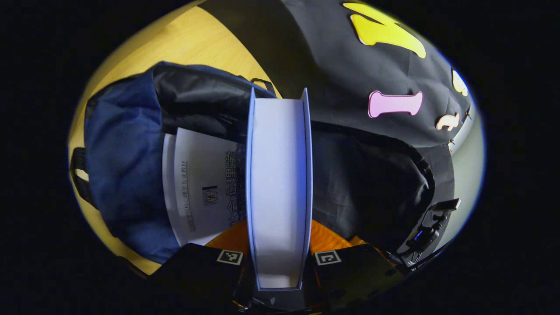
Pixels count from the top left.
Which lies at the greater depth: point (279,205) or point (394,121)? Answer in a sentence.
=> That would be point (394,121).
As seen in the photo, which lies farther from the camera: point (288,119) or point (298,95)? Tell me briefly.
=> Probably point (298,95).
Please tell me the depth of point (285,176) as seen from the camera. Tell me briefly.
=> Approximately 9.5cm.
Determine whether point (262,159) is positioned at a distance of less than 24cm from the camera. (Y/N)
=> Y
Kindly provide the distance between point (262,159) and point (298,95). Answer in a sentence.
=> I get 47.7cm.
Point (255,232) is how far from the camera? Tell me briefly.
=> Close to 8.7cm.
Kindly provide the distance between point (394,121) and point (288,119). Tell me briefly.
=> Around 66.4cm, point to point.
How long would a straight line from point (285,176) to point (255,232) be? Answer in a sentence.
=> They're about 5.2cm apart.
